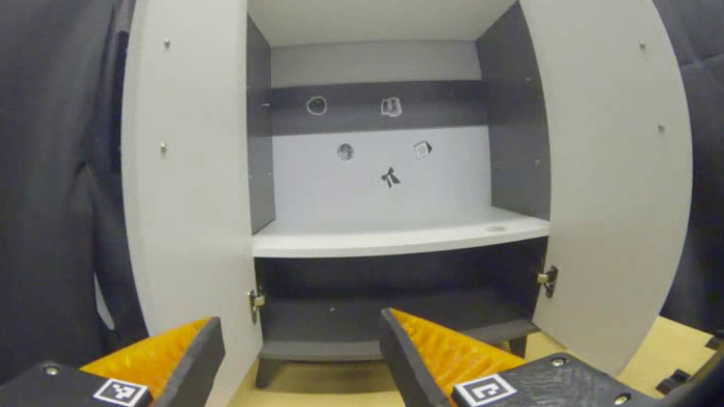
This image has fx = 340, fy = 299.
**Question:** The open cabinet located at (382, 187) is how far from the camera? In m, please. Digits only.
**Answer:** 0.748

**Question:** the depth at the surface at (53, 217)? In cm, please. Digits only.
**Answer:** 63.7

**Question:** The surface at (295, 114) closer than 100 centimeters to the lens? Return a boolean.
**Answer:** True

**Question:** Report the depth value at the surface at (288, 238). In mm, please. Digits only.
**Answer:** 553

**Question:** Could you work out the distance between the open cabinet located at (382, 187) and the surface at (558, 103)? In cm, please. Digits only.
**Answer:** 42.8

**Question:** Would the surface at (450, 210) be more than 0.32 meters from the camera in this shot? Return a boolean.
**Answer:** True

